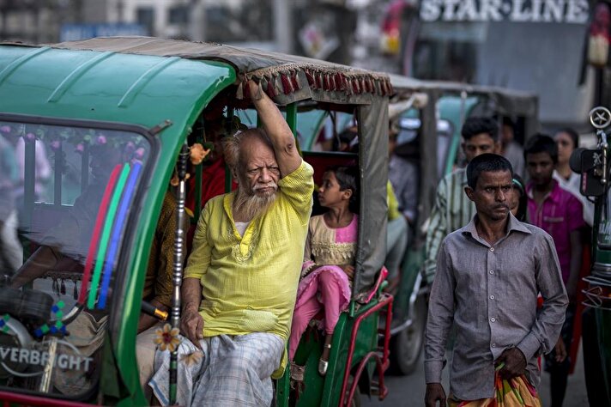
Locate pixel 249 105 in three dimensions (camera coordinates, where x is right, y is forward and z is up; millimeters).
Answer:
(-281, 4816, 492)

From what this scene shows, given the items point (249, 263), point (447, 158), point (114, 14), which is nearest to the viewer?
point (249, 263)

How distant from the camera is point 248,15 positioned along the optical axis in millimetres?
40312

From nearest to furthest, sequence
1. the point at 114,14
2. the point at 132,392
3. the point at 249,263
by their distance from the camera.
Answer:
1. the point at 132,392
2. the point at 249,263
3. the point at 114,14

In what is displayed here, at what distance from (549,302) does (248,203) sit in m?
1.39

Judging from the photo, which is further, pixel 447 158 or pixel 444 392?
pixel 447 158

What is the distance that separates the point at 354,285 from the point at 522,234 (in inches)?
47.4

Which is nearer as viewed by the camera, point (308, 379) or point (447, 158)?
point (308, 379)

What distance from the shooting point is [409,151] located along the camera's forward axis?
28.0ft

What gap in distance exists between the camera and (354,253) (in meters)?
5.30

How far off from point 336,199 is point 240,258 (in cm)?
134

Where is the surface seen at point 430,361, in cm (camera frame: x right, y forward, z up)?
(56, 429, -70)

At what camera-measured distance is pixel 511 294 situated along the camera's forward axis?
4.16 meters

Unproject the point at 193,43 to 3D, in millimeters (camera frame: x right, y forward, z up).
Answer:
(-518, 4453, 741)

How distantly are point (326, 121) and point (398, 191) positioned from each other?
0.88 m

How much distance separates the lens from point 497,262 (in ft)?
13.7

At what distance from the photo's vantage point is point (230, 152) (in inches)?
171

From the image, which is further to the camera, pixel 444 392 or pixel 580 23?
pixel 580 23

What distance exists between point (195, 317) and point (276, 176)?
2.33 feet

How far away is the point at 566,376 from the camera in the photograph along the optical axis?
6191 mm

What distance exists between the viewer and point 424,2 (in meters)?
14.0

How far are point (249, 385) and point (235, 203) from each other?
0.88 meters

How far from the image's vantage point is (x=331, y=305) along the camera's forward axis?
197 inches
